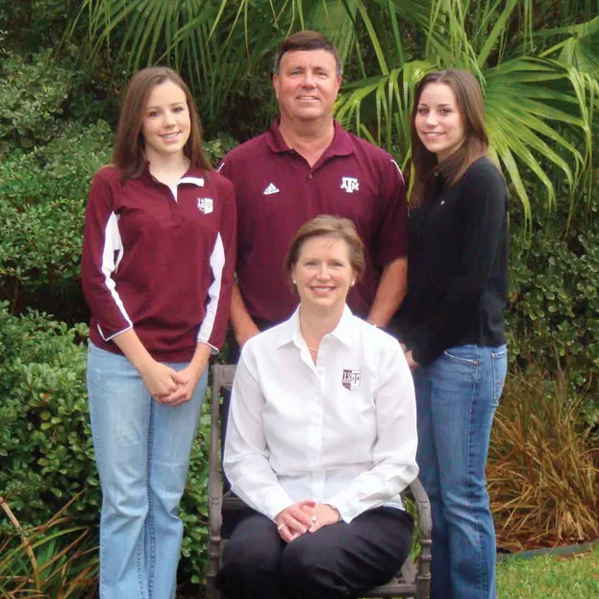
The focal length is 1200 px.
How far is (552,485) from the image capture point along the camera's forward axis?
6.27 meters

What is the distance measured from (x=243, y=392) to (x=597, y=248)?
379cm

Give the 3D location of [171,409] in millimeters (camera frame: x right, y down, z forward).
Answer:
(-423, 362, 3960)

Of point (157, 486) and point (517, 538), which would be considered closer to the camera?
point (157, 486)

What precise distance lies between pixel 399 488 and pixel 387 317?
70cm

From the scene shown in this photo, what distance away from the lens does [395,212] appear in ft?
14.0

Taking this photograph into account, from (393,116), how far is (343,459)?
300 cm

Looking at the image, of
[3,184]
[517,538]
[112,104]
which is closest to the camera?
[3,184]

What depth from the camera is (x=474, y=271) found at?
3914 mm

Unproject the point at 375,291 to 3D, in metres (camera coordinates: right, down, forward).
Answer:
(0.28, -0.03, 4.35)

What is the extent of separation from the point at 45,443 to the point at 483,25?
10.1 ft

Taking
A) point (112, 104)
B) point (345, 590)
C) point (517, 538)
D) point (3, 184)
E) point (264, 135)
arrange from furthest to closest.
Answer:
1. point (112, 104)
2. point (517, 538)
3. point (3, 184)
4. point (264, 135)
5. point (345, 590)

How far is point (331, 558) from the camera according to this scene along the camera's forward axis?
11.7 ft

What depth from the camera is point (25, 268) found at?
18.0 ft

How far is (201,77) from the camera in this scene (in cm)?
771

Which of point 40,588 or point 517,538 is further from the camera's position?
point 517,538

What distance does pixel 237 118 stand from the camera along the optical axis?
754 cm

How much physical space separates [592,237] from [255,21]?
7.81 ft

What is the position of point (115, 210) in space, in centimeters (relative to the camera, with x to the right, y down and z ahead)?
(-59, -29, 386)

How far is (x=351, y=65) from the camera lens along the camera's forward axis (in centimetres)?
737

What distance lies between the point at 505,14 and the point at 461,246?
2.37m

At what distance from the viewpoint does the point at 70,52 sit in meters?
7.20

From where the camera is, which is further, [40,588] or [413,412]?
[40,588]
